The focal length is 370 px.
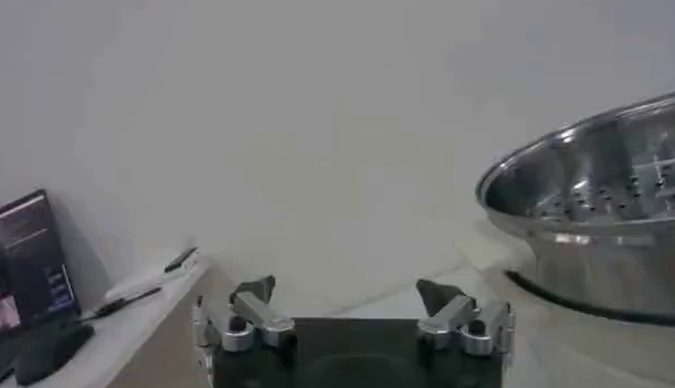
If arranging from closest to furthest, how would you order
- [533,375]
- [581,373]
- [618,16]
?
[581,373]
[533,375]
[618,16]

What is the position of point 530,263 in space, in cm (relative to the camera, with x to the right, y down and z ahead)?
(15.7, 5.7, 29.7)

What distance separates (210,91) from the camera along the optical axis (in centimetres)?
66.4

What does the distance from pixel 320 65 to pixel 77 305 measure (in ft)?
2.153

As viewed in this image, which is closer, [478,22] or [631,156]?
[631,156]

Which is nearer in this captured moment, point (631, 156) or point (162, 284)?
point (631, 156)

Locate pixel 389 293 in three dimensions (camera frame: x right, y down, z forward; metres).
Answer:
(0.098, 0.187, 0.687)

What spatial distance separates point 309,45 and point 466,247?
449 mm

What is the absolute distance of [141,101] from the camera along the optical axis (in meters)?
0.683

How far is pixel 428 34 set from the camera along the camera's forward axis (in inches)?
23.85

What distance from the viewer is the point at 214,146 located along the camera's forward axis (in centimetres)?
68.3

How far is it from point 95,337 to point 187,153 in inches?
13.44

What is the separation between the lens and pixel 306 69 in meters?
0.637

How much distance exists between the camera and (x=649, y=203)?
1.249 ft

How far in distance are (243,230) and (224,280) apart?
0.115 metres

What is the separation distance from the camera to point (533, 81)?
1.979 ft

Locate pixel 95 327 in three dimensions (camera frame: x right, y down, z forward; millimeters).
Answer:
(-396, 219, 584)

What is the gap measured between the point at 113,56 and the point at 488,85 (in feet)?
2.223

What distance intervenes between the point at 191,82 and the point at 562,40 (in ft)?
2.081

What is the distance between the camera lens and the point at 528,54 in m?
0.596

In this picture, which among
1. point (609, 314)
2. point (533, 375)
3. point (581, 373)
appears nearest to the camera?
point (609, 314)

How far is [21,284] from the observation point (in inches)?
28.54
